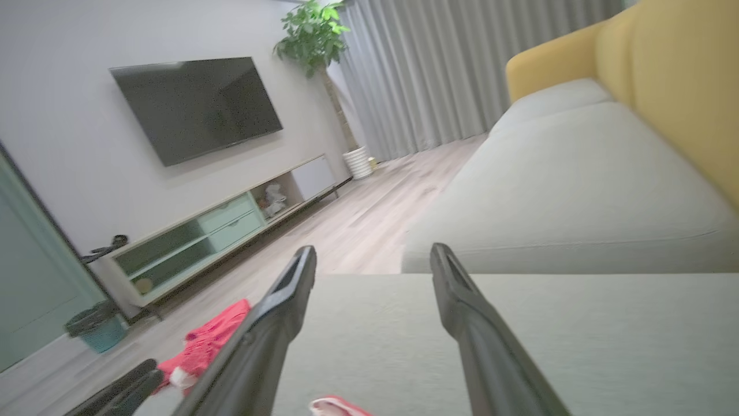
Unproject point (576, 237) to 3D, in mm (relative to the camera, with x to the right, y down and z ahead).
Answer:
(331, 9, 449)

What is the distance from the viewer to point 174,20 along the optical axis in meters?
2.262

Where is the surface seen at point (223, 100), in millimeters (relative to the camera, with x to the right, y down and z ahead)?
(-1284, -1145, 2462)

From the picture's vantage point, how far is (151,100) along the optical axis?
2.031m

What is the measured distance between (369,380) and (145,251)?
2.211m

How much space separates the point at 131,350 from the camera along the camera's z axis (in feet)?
5.054

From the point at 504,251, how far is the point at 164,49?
2.932 meters

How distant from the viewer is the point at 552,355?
9.55 inches

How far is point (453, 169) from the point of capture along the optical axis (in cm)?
244.0

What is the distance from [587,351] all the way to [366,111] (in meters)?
4.288

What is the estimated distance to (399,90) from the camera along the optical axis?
12.235 ft

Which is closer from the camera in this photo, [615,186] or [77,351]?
[615,186]

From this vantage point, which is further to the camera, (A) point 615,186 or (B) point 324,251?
(B) point 324,251

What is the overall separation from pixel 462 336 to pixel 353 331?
32.3 cm

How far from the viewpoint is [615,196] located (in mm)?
473

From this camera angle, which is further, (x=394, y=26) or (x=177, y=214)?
(x=394, y=26)

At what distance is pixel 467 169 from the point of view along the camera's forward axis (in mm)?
962
